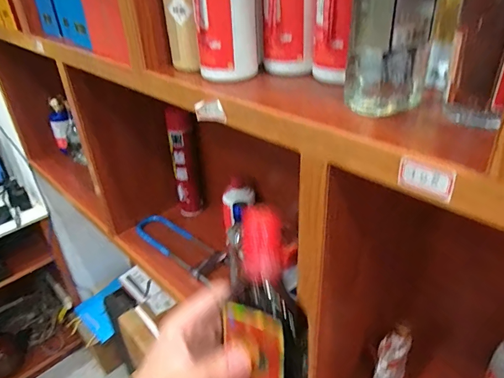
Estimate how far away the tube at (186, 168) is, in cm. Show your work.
Edge pixels: (176, 107), (195, 216)
True span ≈ 29.5 cm
Apparent span = √((195 - 176)² + (216 - 107)²) = 111 px
Focal length ≈ 390 px
Distance = focal length · true span / apparent span = 390 · 29.5 / 111 = 103.6 cm
